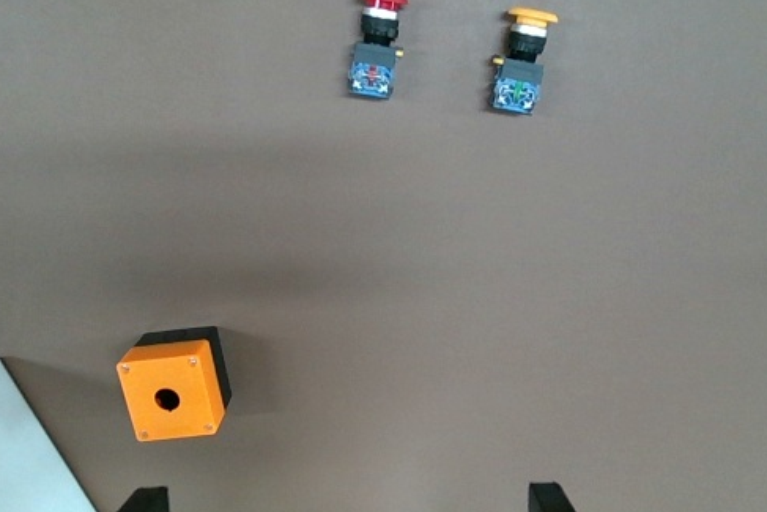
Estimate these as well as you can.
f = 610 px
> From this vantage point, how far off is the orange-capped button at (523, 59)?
Roughly 47.9 centimetres
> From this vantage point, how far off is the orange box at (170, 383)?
Roughly 51.6 centimetres
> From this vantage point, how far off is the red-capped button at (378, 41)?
Roughly 47.1 centimetres
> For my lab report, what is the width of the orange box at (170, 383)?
Roughly 8.7 centimetres
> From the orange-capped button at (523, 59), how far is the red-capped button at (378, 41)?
Roughly 11.5 centimetres
